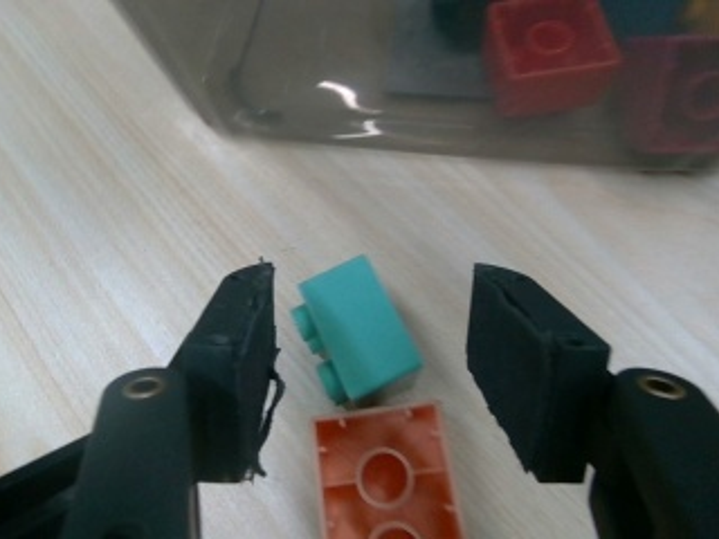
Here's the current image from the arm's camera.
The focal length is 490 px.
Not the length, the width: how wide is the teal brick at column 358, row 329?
2.3 centimetres
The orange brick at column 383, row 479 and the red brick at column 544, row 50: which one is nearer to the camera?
the orange brick
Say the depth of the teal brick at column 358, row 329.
11.7 centimetres
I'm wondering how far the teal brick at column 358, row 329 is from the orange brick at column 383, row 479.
3.6 centimetres
